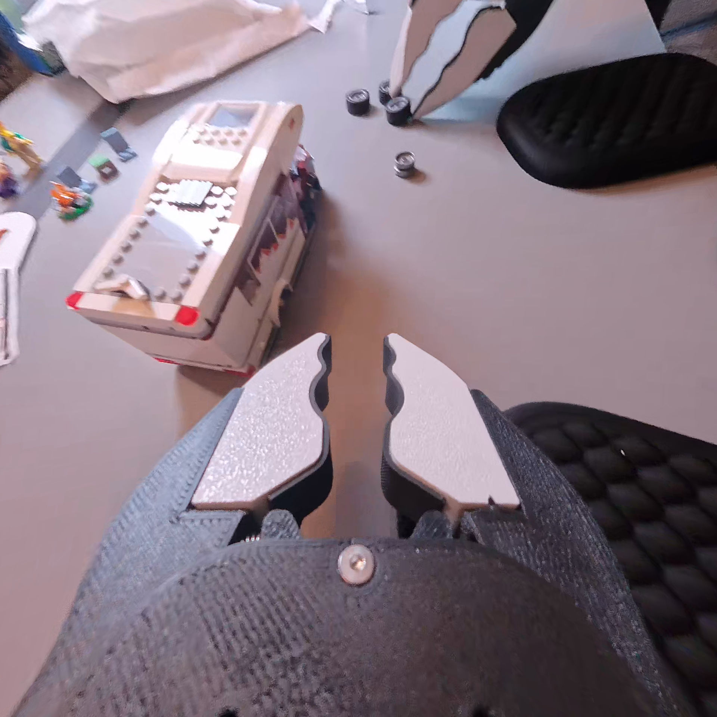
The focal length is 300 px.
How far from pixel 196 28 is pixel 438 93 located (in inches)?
12.61

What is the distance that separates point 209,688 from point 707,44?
2.700 metres

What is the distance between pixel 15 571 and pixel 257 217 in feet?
0.737

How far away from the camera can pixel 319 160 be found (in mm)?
278

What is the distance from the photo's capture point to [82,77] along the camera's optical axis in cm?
38.0

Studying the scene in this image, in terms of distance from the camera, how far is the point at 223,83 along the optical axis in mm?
354

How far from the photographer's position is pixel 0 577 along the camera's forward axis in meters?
0.157

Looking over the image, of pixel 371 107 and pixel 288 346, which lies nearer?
pixel 288 346

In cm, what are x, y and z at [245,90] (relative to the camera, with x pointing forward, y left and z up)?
(34.3, 12.8, 30.6)

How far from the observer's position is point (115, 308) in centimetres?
12.9

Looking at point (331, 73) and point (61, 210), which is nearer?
point (61, 210)

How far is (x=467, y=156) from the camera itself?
261 mm

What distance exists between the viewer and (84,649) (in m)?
0.044

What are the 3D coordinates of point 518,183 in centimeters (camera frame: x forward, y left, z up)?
(24.2, -12.9, 14.0)

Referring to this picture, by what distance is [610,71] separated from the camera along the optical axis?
0.841ft

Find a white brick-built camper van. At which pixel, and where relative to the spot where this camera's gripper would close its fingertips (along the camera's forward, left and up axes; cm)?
(194, 240), offset (-0.2, 7.7, 4.7)

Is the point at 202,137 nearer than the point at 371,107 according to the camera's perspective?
Yes

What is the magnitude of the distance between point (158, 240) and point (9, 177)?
1.044 ft
